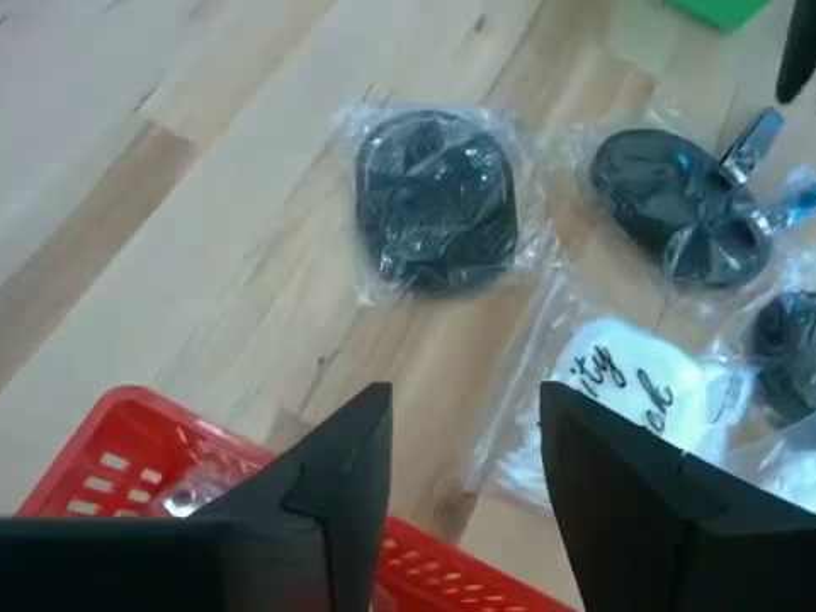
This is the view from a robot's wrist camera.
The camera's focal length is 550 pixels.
gripper pushed 11 cm where it points... still short of the black disc at (437, 218)?
Yes.
How should I move — left/right, up/down — so the gripper aims at the black disc at (437, 218)? (Unit: centimetres)
0.4 cm left and 1.1 cm up.
